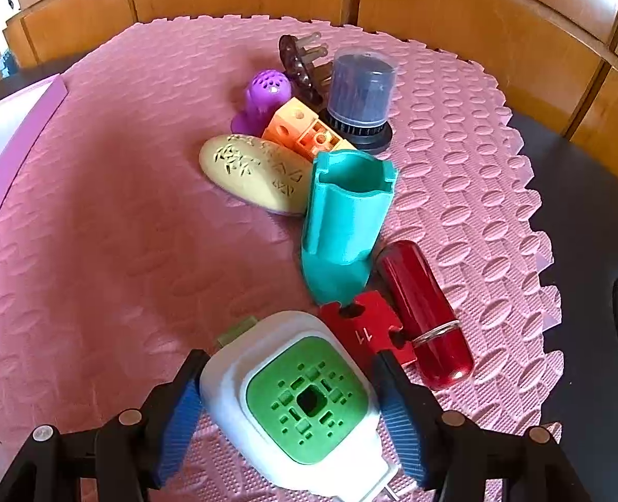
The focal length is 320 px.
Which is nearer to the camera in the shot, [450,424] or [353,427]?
[450,424]

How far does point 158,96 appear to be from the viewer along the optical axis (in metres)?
0.25

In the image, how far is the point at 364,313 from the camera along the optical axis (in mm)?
135

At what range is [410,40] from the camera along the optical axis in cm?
35.9

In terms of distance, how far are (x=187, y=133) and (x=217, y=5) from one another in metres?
0.34

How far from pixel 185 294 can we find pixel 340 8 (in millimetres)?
434

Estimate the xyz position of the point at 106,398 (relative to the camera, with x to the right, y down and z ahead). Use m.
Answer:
(-0.096, 0.070, 0.117)

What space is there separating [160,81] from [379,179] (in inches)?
10.51

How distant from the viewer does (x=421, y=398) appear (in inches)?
3.24

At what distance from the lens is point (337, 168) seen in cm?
13.1

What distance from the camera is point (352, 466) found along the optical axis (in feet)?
0.31

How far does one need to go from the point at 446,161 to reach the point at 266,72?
14.6 cm

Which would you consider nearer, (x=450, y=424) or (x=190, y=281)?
(x=450, y=424)

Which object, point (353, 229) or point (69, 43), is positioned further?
point (69, 43)

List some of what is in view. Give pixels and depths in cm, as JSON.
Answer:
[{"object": "teal holder", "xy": [344, 225], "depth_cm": 13.3}, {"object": "pink foam mat", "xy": [117, 246], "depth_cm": 16.2}]

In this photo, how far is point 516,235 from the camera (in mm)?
190

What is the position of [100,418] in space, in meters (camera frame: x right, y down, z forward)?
(-0.099, 0.079, 0.111)

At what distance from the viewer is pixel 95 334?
13.3cm
